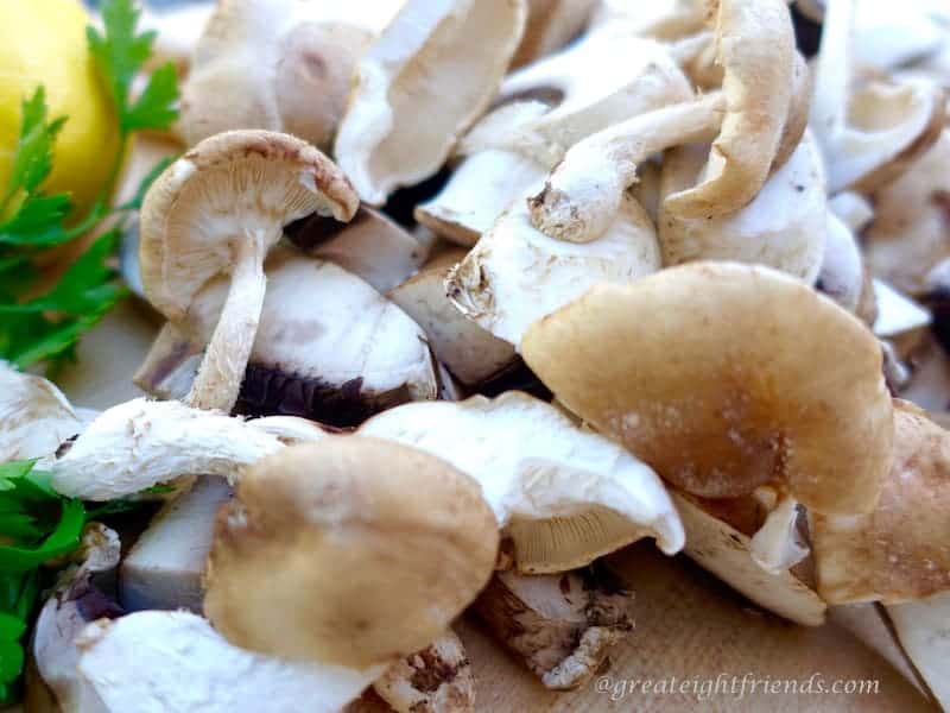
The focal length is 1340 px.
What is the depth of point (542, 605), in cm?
23.0
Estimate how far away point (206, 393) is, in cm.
23.6
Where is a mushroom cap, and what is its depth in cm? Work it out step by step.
Location: (724, 380)
Opposite edges: (536, 323), (892, 434)
Apparent size = √((892 − 536)² + (434 − 323)²) = 373 px
Physical size ≈ 5.5 cm
Distance from the camera = focal length × physical size ÷ apparent size = 1340 × 5.5 ÷ 373 = 19.8 cm
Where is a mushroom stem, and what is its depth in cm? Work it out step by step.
Location: (614, 168)
Opposite edges: (536, 227), (719, 92)
Apparent size = √((719 − 536)² + (227 − 92)²) = 227 px
Physical size ≈ 3.9 cm
Distance from the camera = focal length × physical size ÷ apparent size = 1340 × 3.9 ÷ 227 = 23.0 cm
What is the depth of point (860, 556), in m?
0.220
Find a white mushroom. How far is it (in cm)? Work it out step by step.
Location: (542, 478)
Opposite edges: (380, 414), (682, 544)
Apparent size = √((682 − 380)² + (544 − 414)²) = 329 px
Physical size ≈ 5.1 cm
Distance from the camera = focal length × physical size ÷ apparent size = 1340 × 5.1 ÷ 329 = 20.8 cm
